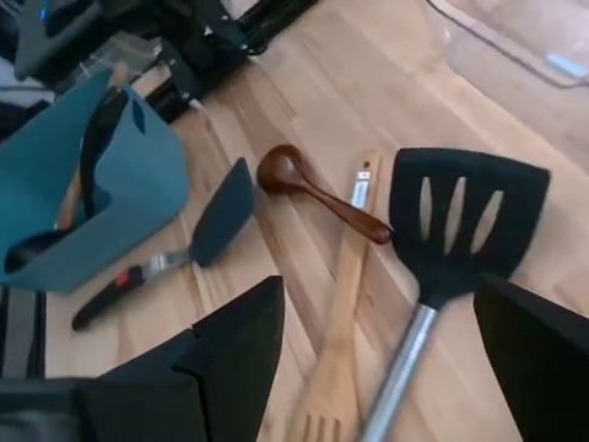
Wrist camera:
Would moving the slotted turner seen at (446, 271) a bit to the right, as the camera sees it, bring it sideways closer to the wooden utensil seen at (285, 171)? No
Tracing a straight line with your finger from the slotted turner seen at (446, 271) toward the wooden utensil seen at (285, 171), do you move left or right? Left
